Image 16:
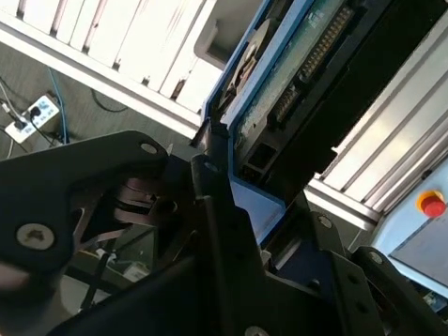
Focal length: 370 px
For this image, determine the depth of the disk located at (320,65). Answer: 11.5 cm
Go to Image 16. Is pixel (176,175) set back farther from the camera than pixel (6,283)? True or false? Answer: true
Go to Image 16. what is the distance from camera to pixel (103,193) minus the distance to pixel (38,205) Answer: 2.4 cm
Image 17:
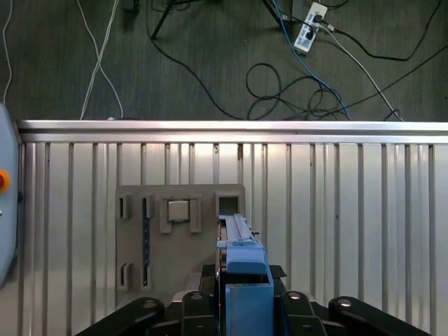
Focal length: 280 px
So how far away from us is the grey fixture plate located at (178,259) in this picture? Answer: 44.4 cm
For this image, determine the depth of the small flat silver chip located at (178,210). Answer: 43.9 cm
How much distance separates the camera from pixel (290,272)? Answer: 45.5 cm
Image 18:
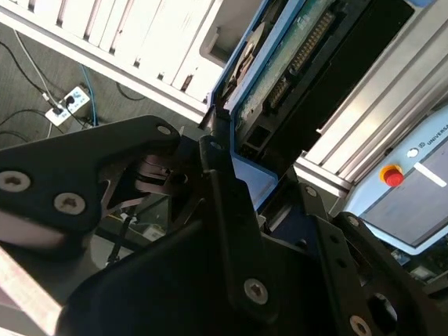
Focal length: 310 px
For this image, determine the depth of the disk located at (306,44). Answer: 11.1 cm
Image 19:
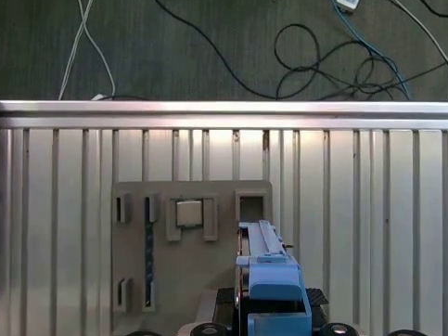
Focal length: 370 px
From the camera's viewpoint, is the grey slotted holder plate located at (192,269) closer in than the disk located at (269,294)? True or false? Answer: false
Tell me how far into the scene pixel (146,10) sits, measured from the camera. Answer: 135.6 cm
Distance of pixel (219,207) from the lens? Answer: 47.8 cm
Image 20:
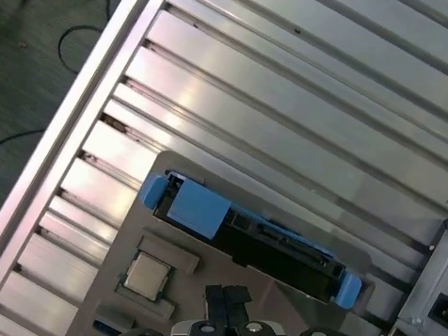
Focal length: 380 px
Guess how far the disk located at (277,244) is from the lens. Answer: 19.4 cm
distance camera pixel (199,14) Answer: 34.9 cm
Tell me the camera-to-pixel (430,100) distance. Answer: 36.3 cm
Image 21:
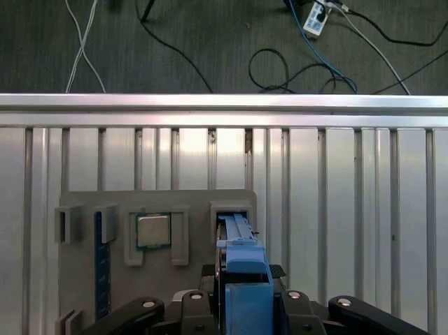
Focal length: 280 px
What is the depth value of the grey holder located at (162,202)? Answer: 29.0 cm
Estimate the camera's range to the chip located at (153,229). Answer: 28.1 cm
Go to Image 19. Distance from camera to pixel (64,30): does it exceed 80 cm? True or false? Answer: true
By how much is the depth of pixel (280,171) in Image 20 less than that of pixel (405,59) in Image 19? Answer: 96.0 cm
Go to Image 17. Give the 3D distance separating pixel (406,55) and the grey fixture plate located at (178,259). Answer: 148.6 cm
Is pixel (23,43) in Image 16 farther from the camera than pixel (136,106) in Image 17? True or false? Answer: false
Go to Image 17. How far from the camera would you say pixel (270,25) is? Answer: 131.5 cm
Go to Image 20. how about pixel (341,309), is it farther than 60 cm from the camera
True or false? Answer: false
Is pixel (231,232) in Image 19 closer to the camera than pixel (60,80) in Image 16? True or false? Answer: true
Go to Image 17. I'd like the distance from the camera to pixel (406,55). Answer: 133.3 cm
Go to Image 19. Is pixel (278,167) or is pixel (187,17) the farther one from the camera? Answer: pixel (187,17)
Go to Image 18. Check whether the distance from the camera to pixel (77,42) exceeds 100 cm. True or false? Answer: false
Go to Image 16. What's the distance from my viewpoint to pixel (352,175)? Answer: 54.2 cm
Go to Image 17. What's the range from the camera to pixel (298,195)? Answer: 45.9 cm
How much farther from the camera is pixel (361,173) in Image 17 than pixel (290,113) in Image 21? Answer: 15.8 cm
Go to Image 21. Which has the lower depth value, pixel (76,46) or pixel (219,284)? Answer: pixel (219,284)
